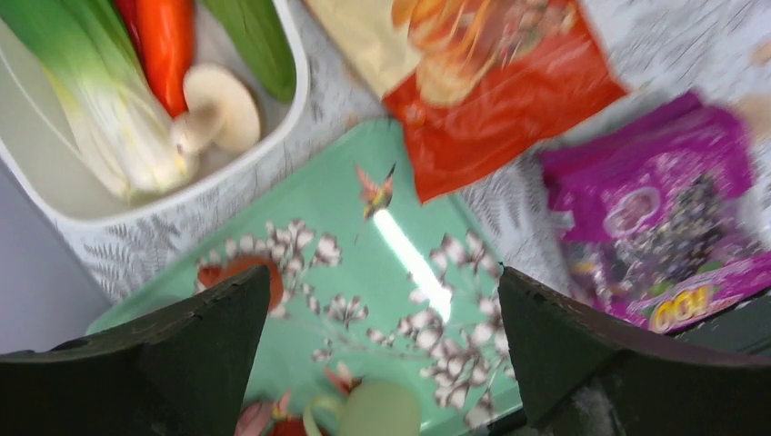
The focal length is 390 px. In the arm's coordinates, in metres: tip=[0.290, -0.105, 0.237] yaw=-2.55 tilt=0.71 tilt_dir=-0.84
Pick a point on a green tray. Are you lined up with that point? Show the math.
Green tray: pixel (386, 312)
Where the gripper would land if lowered straight down: (414, 203)
Gap right in the image ~ -0.027 m
Gap up in the image ~ -0.111 m
Image right, in the arm's axes = (cos(yaw), sin(yaw)) = (cos(-2.55), sin(-2.55)) = (-0.830, -0.558)
Image up, in the arm's axes = (-sin(yaw), cos(yaw)) = (0.558, -0.830)
Move = gap right * image right + gap up * image up = -0.027 * (-0.830, -0.558) + (-0.111) * (0.558, -0.830) = (-0.040, 0.107) m
New position = tip + move = (0.290, -0.105) + (-0.040, 0.107) = (0.250, 0.002) m
Distance to move = sqrt((-0.040)**2 + 0.107**2) = 0.114 m
Lined up (within 0.02 m)? 0.114 >= 0.02, so no
